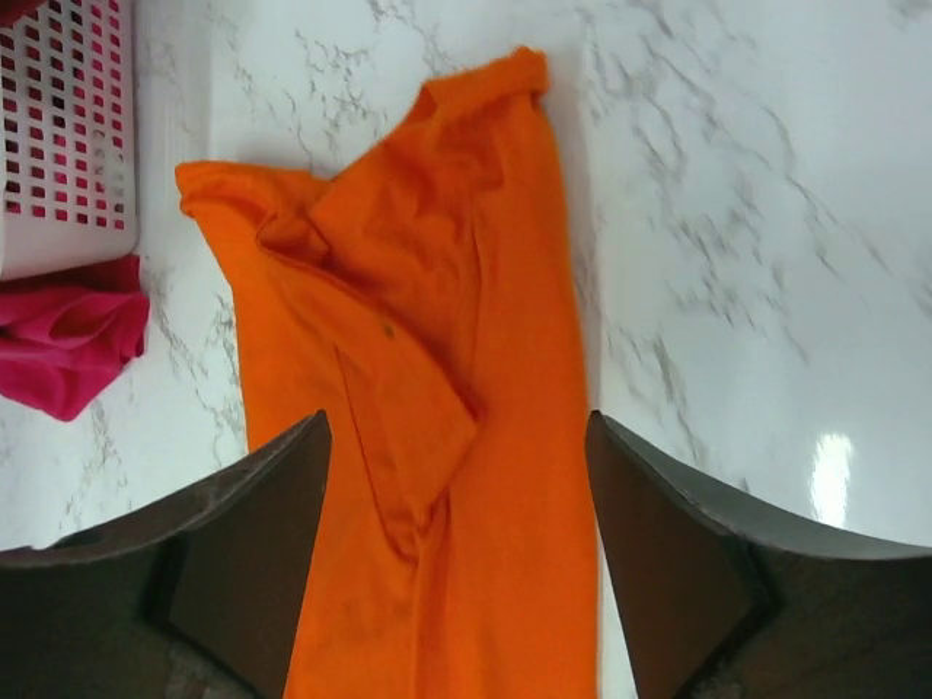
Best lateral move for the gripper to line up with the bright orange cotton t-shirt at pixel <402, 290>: left.
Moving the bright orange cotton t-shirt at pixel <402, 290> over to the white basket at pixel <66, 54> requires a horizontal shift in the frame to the left.
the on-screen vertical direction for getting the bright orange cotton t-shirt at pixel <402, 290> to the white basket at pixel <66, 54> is up
